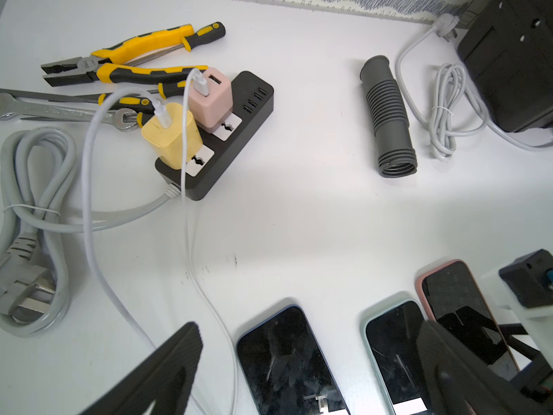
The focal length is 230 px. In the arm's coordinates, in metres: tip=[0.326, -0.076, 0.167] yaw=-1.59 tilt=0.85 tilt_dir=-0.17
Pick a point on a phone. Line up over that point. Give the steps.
Phone: at (292, 386)
Where the gripper would land: (285, 313)
Offset right in the image ≈ 0.009 m
Offset up in the image ≈ -0.059 m
Image right, in the arm's axes = (cos(yaw), sin(yaw)) = (cos(-1.59), sin(-1.59)) = (-0.019, -1.000)
Image up, in the arm's axes = (-sin(yaw), cos(yaw)) = (1.000, -0.019)
Move = offset right * image right + offset up * image up = 0.009 * (-0.019, -1.000) + (-0.059) * (1.000, -0.019) = (-0.059, -0.008) m
New position = tip + move = (0.326, -0.076) + (-0.059, -0.008) = (0.267, -0.084) m
Distance to move = sqrt((-0.059)^2 + (-0.008)^2) = 0.060 m
Lined up to begin with (within 0.02 m)? 0.060 >= 0.02, so no
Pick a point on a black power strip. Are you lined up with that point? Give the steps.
Black power strip: at (251, 91)
Where the gripper would land: (285, 313)
Offset right in the image ≈ -0.052 m
Offset up in the image ≈ 0.233 m
Image right, in the arm's axes = (cos(yaw), sin(yaw)) = (cos(-1.59), sin(-1.59)) = (-0.019, -1.000)
Image up, in the arm's axes = (-sin(yaw), cos(yaw)) = (1.000, -0.019)
Move = offset right * image right + offset up * image up = -0.052 * (-0.019, -1.000) + 0.233 * (1.000, -0.019) = (0.234, 0.048) m
New position = tip + move = (0.326, -0.076) + (0.234, 0.048) = (0.560, -0.028) m
Distance to move = sqrt(0.234^2 + 0.048^2) = 0.239 m
Lined up (within 0.02 m)? 0.239 >= 0.02, so no
